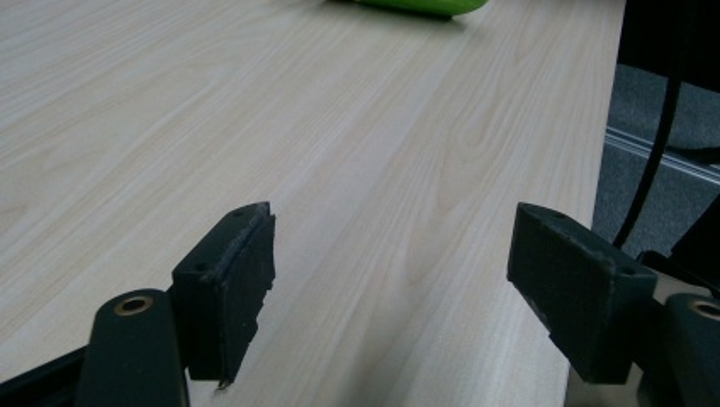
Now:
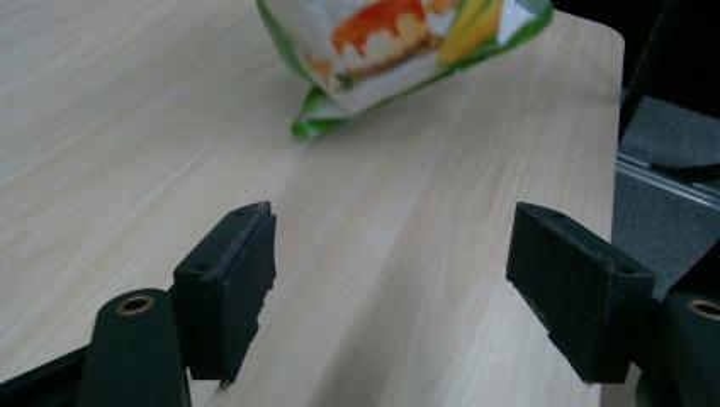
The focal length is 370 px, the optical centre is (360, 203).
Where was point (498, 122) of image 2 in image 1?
[494, 64]
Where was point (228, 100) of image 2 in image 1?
[234, 45]
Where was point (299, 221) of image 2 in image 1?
[299, 143]
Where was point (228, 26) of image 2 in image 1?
out of view
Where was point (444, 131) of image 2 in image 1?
[440, 71]
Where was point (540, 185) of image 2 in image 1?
[533, 117]
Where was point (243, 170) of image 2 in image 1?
[248, 101]
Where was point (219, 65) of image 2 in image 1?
[227, 15]
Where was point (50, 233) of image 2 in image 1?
[71, 149]
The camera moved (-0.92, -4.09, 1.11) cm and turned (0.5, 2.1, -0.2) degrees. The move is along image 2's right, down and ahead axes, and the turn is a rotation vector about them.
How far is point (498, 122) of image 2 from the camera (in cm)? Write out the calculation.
Match in image 1: (494, 64)
Lens distortion: small
Corrected for the turn = (494, 64) rotated by (-0.5, -2.1, 0.2) degrees = (479, 70)
Parallax in y = 70 - 122 = -52 px
Pixels from centre = 70 - 203 = -133 px
Depth = (focal length × move down - pixels from centre × move ahead) / parallax = (370 × (-4.09) - (-133) × 1.11) / (-52) = (-1513.3 - (-147.63)) / (-52) = -1365.67 / (-52) = 26.3 cm
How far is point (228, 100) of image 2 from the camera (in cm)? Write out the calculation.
Match in image 1: (234, 45)
Lens distortion: small
Corrected for the turn = (234, 45) rotated by (-0.5, -2.1, 0.2) degrees = (220, 46)
Parallax in y = 46 - 100 = -54 px
Pixels from centre = 46 - 203 = -157 px
Depth = (focal length × move down - pixels from centre × move ahead) / parallax = (370 × (-4.09) - (-157) × 1.11) / (-54) = (-1513.3 - (-174.27)) / (-54) = -1339.03 / (-54) = 24.8 cm
